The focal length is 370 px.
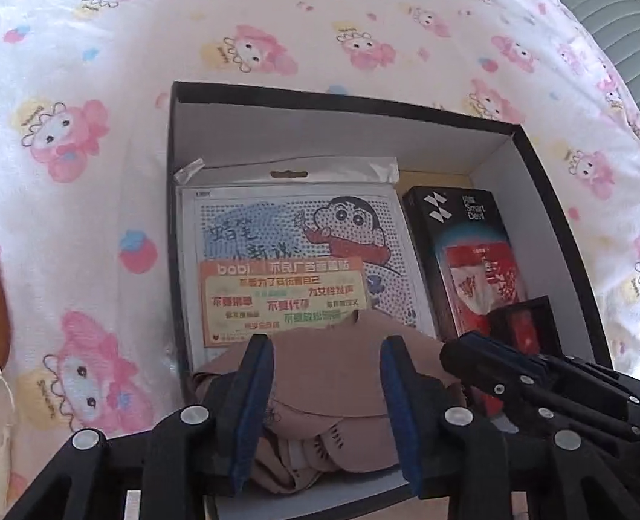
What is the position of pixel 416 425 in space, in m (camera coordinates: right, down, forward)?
(0.022, 0.037, 0.076)

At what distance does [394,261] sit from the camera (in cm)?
26.4

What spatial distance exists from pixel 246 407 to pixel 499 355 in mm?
144

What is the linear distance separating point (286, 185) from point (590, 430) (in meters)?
0.235

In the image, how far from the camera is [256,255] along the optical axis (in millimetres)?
237

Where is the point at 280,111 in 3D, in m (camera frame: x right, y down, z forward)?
(-0.026, -0.095, 0.224)

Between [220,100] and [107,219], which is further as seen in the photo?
[107,219]

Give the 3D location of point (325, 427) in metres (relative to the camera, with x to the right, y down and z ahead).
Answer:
(0.003, 0.090, 0.186)

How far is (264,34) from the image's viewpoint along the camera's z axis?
1.166ft

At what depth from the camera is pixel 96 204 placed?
0.771 ft

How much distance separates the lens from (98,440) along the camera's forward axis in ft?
0.211

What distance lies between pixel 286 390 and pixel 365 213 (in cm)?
14.1

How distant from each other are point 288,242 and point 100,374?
15.6 centimetres

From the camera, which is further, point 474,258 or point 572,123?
point 572,123

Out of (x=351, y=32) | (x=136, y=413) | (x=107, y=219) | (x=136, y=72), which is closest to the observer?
(x=136, y=413)

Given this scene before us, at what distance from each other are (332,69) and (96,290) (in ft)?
1.061

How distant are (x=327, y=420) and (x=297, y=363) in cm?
3.6

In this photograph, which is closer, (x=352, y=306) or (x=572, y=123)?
(x=352, y=306)

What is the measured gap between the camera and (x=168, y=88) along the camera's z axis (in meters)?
0.288

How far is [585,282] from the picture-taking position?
0.244m

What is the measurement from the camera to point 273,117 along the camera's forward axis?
228mm

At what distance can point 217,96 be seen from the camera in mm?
202

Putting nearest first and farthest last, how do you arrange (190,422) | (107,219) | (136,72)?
(190,422) → (107,219) → (136,72)
